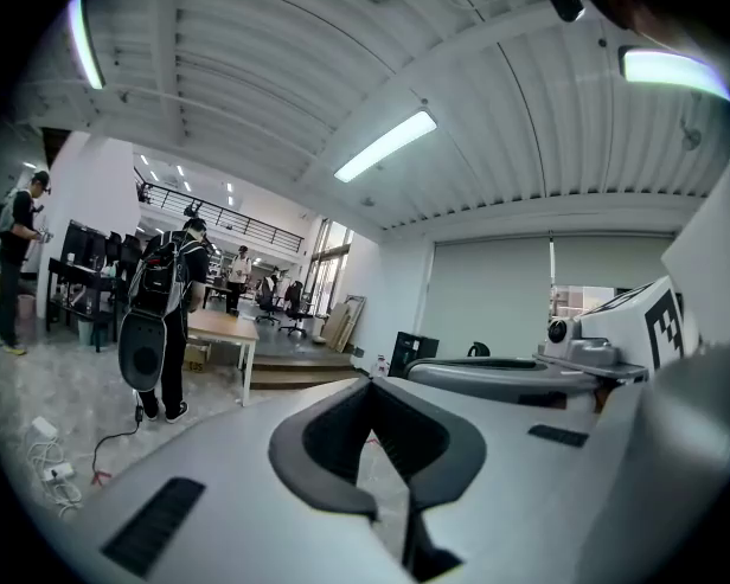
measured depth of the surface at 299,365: 2.47 m
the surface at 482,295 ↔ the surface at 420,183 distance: 1.71 m
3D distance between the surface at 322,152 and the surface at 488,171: 1.83 m
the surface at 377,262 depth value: 3.74 m
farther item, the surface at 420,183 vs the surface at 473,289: the surface at 473,289
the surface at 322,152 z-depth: 1.66 m
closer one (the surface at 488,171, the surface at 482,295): the surface at 488,171
